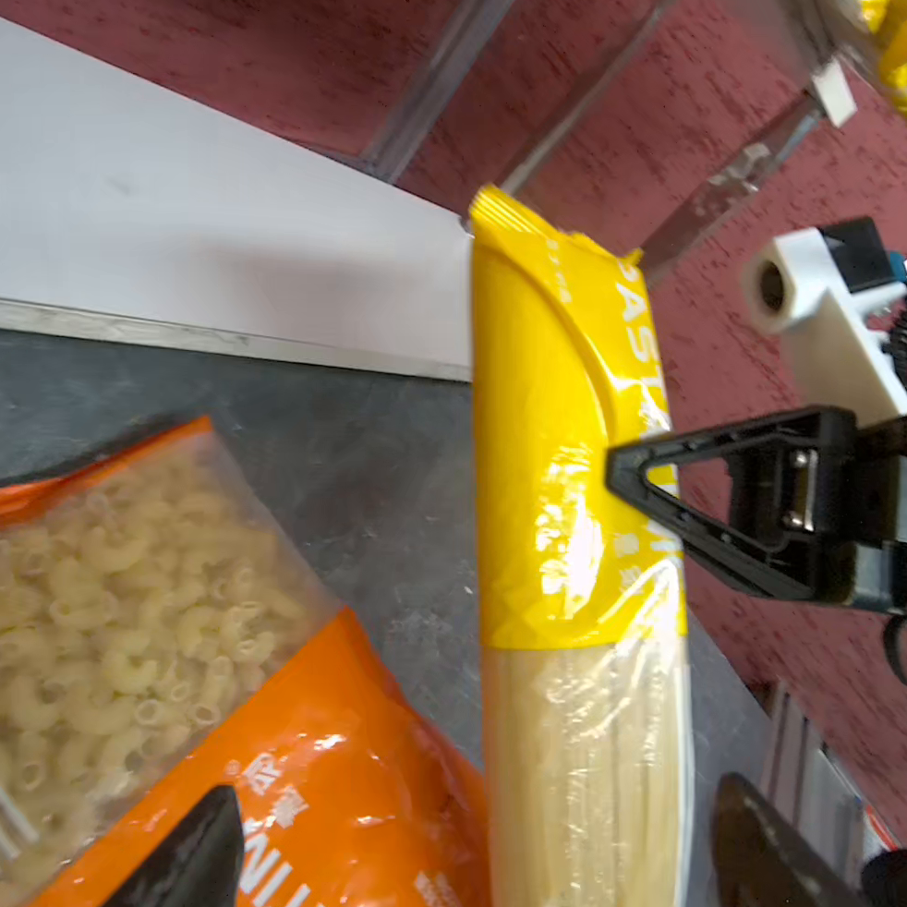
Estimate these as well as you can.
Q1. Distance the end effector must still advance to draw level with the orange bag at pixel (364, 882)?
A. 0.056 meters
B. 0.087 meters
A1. B. 0.087 meters

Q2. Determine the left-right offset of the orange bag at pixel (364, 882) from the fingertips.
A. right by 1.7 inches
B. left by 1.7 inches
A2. B. left by 1.7 inches

